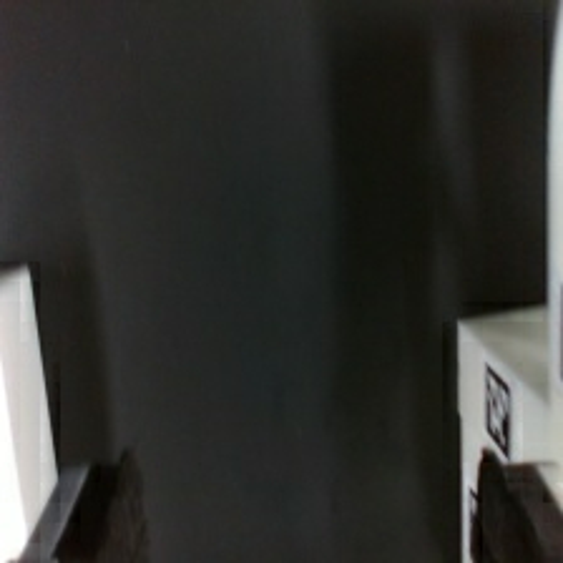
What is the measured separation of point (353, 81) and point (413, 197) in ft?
0.158

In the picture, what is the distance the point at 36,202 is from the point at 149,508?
109mm

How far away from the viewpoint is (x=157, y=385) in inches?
8.50

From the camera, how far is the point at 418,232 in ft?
0.712

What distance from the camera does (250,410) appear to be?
0.221 m

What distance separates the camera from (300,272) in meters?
0.215

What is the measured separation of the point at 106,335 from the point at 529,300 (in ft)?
0.765

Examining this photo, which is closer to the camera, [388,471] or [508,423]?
[508,423]

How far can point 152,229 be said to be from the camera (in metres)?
0.208

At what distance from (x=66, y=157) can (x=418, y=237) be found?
0.608 ft

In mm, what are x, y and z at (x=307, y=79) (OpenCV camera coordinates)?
(12, -58, 205)

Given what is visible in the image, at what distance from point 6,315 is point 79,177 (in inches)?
1.94

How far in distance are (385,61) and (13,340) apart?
0.647ft

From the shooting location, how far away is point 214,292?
213 millimetres

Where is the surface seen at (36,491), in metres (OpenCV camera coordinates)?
(-0.123, 0.059, 0.196)

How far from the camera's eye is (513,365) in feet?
0.622

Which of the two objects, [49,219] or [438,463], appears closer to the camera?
[49,219]

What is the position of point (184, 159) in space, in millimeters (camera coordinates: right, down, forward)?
(-52, -34, 205)

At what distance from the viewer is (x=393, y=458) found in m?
0.230

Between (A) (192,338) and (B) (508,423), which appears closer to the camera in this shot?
(B) (508,423)

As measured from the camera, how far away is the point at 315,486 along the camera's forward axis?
228 millimetres
